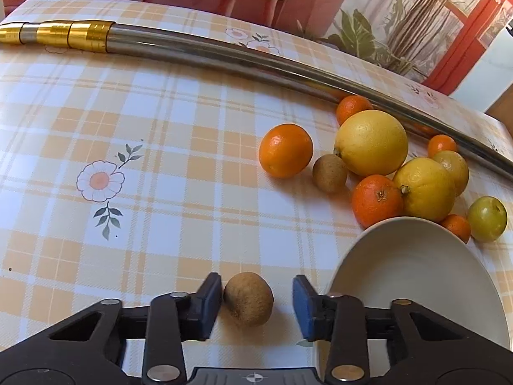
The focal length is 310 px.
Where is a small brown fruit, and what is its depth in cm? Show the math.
Pixel: (248, 294)
Endpoints: (234, 275), (265, 322)
Span in the image = sqrt((265 - 234)**2 + (322 - 275)**2) = 56 px
Real span ~ 2.9 cm
Distance from the camera = focal length * real span / span in the image = 310 * 2.9 / 56 = 16.1 cm
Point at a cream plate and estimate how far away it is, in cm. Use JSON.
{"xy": [403, 257], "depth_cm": 21.5}
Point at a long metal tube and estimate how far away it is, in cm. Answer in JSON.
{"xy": [94, 36], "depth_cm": 22.0}
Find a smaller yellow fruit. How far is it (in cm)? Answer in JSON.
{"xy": [450, 160], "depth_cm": 25.5}
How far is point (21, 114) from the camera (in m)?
0.184
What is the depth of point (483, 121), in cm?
46.6
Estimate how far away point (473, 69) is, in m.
0.610
